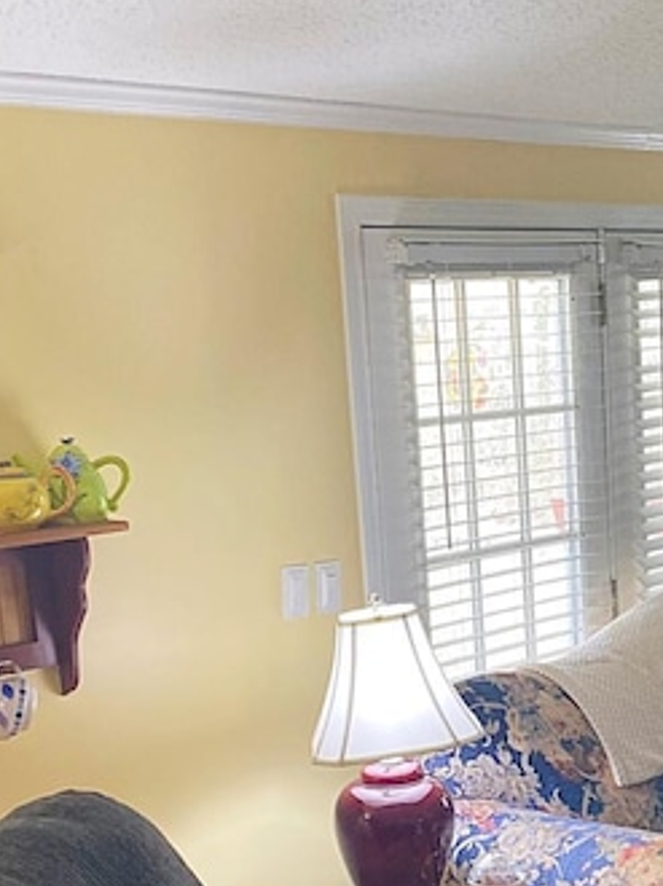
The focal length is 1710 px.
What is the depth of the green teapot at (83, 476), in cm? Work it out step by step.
Opposite edges: (24, 467), (129, 467)
Physical span ≈ 19.7 cm
Apparent span = 129 − 24 = 105 px
Depth = focal length × physical span ÷ apparent span = 1710 × 19.7 ÷ 105 = 320.8 cm
